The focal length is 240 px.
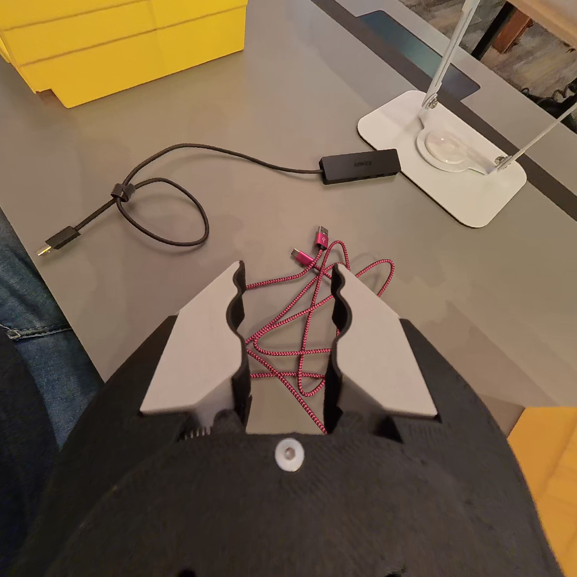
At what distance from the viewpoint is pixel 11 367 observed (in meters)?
0.205

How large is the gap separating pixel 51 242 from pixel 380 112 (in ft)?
1.445

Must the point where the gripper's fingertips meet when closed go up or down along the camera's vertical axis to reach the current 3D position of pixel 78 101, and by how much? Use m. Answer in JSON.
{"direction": "up", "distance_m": 0.211}

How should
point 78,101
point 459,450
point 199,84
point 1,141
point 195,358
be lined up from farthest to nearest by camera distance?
point 199,84 > point 78,101 > point 1,141 > point 195,358 > point 459,450

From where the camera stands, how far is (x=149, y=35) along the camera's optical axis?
28.7 centimetres

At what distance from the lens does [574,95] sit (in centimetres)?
125.3

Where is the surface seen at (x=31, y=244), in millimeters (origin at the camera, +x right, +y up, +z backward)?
(-246, 42, -232)

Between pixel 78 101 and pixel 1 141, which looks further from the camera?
pixel 78 101

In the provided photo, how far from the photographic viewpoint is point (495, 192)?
33.5 centimetres

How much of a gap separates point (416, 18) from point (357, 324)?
714 millimetres

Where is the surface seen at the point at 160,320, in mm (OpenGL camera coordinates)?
(-119, -29, -225)

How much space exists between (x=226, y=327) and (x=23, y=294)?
0.287 metres

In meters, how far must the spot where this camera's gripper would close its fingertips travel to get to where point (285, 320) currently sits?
0.089

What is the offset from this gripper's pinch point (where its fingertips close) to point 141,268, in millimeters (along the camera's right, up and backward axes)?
(-146, 5, -87)

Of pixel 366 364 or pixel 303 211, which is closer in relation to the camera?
pixel 366 364

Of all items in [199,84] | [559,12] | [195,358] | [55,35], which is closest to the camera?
[195,358]

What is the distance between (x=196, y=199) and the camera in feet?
0.901

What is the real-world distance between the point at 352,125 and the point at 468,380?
14.04 inches

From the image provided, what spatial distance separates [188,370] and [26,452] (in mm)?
228

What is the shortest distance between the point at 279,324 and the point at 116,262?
0.561ft

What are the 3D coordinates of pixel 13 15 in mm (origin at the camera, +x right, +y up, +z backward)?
(-242, 239, -213)

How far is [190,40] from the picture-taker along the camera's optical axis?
0.317 metres

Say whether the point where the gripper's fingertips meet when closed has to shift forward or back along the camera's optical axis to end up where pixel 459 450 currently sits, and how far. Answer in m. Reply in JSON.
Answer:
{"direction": "back", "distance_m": 0.098}

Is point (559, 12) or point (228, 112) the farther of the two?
point (228, 112)

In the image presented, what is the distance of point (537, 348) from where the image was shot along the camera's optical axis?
10.42 inches

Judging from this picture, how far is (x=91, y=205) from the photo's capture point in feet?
0.836

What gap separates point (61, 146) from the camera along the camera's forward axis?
0.898 feet
